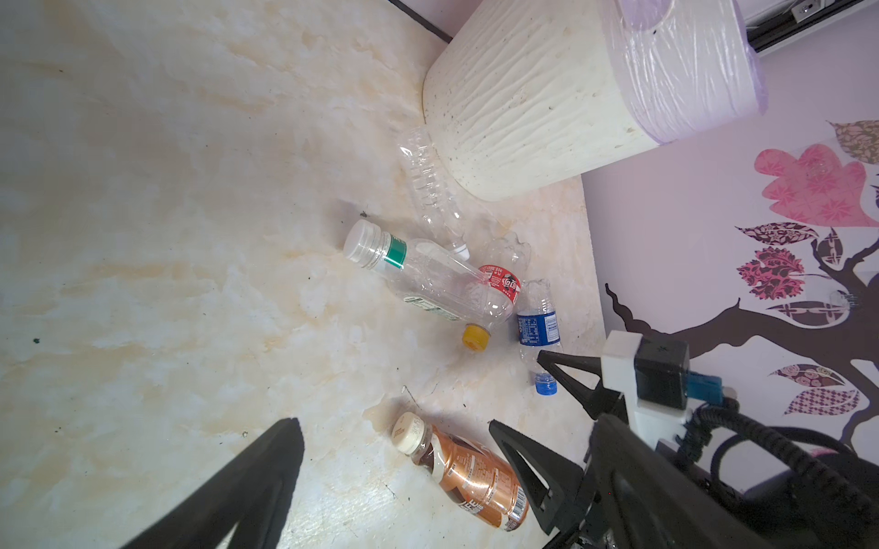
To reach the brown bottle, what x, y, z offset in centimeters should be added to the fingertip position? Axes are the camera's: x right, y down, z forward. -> (3.3, 15.0, 20.8)
